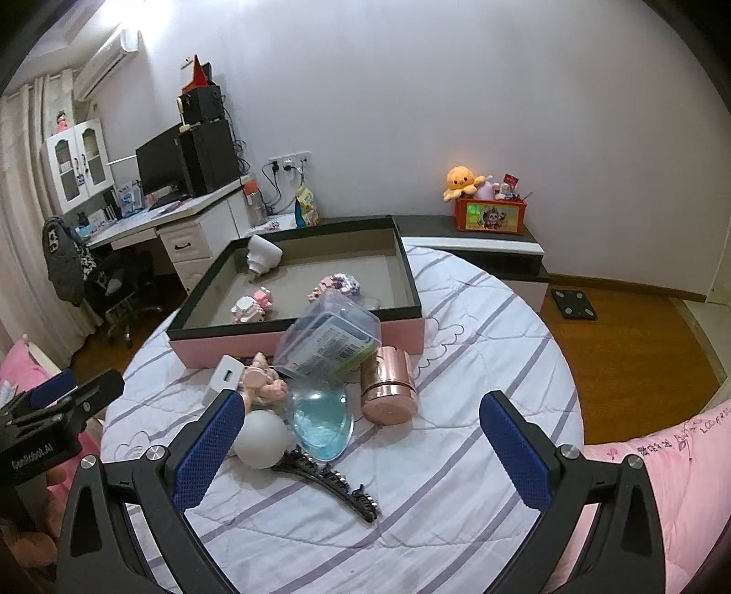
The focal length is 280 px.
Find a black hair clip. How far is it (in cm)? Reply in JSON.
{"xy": [330, 479], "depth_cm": 18.1}
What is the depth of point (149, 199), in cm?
152.9
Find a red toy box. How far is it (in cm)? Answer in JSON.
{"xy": [490, 215], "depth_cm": 112.2}
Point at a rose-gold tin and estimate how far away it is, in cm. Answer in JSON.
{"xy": [389, 385], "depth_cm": 20.9}
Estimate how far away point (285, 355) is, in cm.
23.2
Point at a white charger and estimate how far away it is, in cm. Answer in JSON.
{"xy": [226, 378], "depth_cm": 22.8}
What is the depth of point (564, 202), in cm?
115.3
